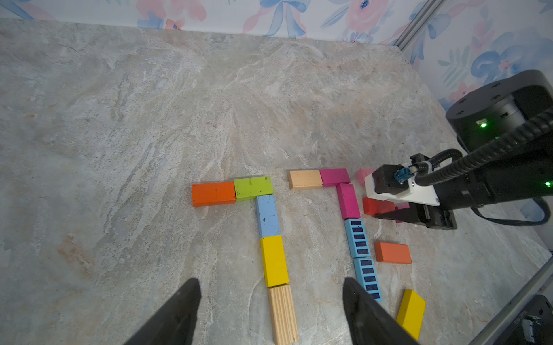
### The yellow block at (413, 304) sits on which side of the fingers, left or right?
right

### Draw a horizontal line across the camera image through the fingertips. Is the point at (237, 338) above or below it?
Below

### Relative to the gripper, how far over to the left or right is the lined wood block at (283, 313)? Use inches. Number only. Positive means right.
0.6

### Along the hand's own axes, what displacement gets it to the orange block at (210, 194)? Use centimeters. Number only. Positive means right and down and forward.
[-9.1, 6.4, 18.0]

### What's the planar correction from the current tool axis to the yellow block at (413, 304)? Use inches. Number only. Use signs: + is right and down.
[8.7, 8.6]

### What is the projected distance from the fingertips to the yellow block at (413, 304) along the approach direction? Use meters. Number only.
0.122

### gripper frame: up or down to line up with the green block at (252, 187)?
down

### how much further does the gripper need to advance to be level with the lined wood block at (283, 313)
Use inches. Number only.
3.3

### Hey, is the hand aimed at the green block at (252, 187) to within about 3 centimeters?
No

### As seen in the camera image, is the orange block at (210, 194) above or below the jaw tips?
Above

